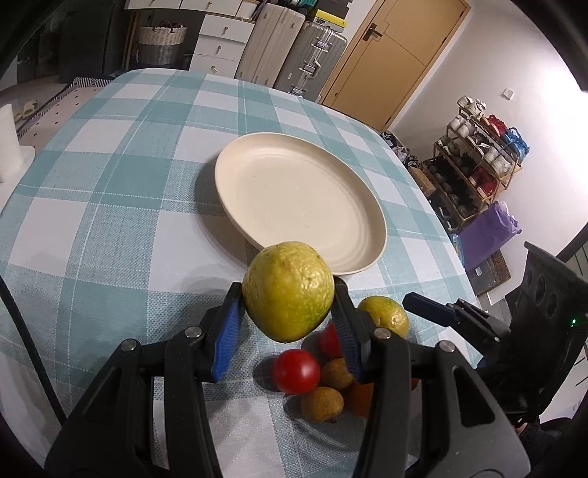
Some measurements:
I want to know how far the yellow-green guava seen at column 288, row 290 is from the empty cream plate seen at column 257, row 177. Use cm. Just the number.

17.0

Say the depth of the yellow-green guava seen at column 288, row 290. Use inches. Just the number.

3.7

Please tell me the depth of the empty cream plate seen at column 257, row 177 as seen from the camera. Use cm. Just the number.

23.9

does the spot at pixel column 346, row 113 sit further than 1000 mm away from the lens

Yep

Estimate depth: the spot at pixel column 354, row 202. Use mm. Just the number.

285

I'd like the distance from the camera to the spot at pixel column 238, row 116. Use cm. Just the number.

31.9

